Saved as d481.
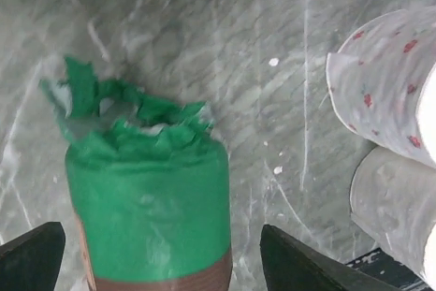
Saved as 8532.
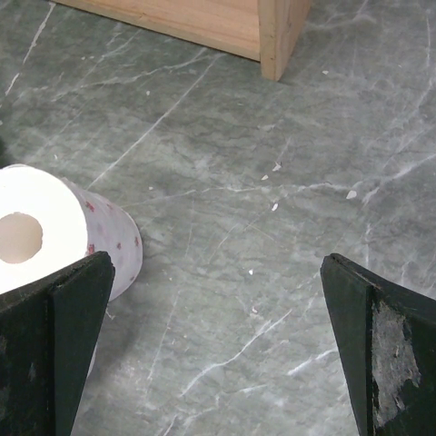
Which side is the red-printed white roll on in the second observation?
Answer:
left
